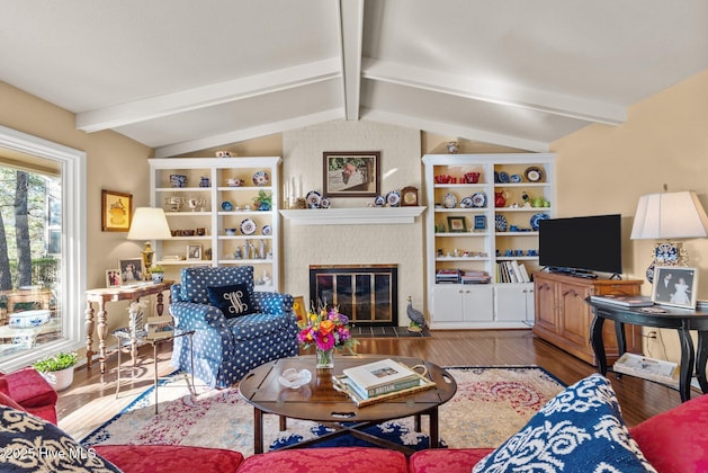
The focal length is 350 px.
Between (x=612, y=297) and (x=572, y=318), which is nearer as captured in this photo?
(x=612, y=297)

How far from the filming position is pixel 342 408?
5.38ft

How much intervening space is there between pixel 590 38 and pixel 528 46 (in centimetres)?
40

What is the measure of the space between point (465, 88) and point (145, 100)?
3099 mm

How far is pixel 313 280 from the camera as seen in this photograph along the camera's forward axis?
4.81 meters

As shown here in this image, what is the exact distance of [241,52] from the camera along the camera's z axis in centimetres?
291

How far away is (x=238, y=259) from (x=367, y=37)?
3.18m

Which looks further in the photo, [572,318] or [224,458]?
[572,318]

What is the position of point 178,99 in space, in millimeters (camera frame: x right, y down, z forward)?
(-1710, -1332, 3371)

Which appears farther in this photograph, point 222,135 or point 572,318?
point 222,135

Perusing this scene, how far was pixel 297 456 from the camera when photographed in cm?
120

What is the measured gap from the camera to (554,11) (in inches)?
89.7

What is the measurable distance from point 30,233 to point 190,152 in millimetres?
2276

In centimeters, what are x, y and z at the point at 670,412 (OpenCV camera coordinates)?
(75, 42, 83)

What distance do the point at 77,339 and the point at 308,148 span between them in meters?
3.38

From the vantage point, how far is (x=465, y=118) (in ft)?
14.4

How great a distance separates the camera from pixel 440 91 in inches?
137

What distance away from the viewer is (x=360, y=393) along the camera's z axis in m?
1.71

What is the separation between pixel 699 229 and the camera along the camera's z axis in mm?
2389

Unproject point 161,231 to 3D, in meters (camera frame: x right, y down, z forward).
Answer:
(-2.09, -0.06, 3.77)

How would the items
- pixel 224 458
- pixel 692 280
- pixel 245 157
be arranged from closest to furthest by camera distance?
pixel 224 458 → pixel 692 280 → pixel 245 157

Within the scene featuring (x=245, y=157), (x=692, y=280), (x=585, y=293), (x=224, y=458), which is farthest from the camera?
(x=245, y=157)

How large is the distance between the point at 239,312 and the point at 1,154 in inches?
89.4
